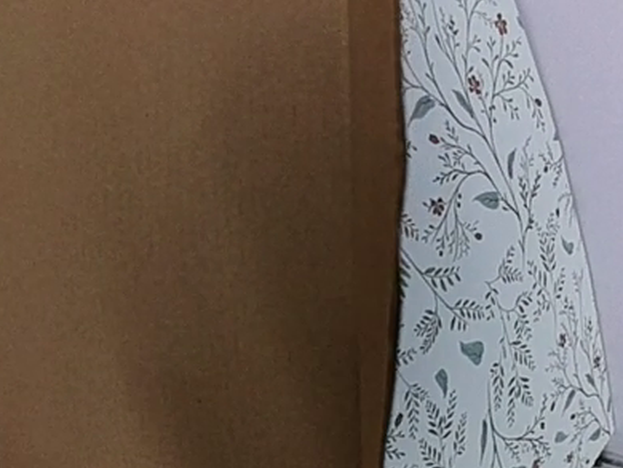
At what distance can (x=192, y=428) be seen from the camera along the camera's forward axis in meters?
0.16

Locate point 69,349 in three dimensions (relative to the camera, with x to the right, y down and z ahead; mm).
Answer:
(-86, 38, 176)

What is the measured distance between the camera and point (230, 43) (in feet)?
0.48

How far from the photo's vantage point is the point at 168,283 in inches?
6.21

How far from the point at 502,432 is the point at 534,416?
52 mm

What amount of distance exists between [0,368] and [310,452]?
0.458 ft

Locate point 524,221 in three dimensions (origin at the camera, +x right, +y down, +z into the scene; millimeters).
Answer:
(179, -13, 437)

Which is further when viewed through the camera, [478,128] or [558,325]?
[558,325]

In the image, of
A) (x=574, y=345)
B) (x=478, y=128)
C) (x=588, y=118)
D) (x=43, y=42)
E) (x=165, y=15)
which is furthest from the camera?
(x=574, y=345)

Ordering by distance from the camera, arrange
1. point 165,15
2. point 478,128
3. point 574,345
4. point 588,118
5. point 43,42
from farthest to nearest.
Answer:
point 574,345
point 588,118
point 478,128
point 43,42
point 165,15

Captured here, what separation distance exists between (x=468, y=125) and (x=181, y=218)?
29.6 cm

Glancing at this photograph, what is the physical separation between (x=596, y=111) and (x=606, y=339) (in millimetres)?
258

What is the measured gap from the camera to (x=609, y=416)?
558 millimetres

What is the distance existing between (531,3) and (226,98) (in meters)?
0.40

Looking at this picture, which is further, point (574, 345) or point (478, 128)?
point (574, 345)

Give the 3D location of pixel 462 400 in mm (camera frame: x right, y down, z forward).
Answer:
(115, 127, 393)

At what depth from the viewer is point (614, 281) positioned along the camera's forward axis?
49.4cm

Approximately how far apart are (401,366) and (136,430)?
0.23 m

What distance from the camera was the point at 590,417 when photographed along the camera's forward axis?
20.73 inches

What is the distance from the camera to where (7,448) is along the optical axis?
0.648 ft

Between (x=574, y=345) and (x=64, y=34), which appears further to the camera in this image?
(x=574, y=345)

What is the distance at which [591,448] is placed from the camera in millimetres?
535

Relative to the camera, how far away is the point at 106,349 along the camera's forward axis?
0.17m
